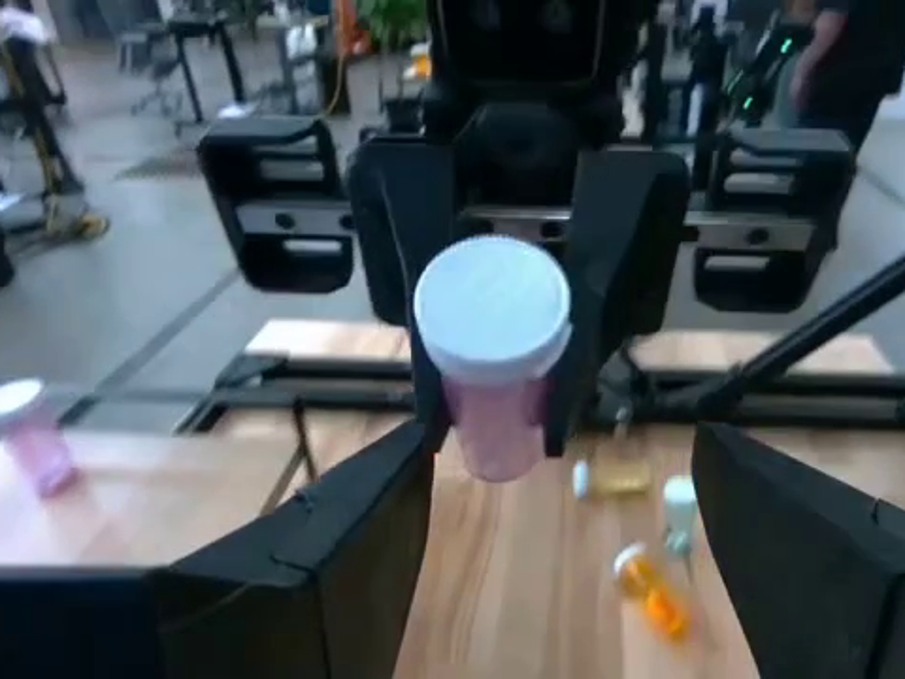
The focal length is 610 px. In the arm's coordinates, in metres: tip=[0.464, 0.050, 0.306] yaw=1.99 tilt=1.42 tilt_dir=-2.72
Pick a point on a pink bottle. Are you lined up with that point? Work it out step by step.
Pink bottle: at (493, 291)
Going straight down, the gripper lands at: (576, 450)
Offset right in the picture: about -0.014 m
Offset up in the picture: about 0.008 m
Picture right, in the arm's axes = (cos(yaw), sin(yaw)) = (cos(1.99), sin(1.99)) = (-0.407, 0.913)
Picture up, in the arm's axes = (-sin(yaw), cos(yaw)) = (-0.913, -0.407)
Move = offset right * picture right + offset up * picture up = -0.014 * (-0.407, 0.913) + 0.008 * (-0.913, -0.407) = (-0.002, -0.016) m
New position = tip + move = (0.464, 0.050) + (-0.002, -0.016) = (0.462, 0.034) m
Distance to move = sqrt((-0.002)^2 + (-0.016)^2) = 0.016 m
Lined up (within 0.02 m)? 0.016 < 0.02, so yes
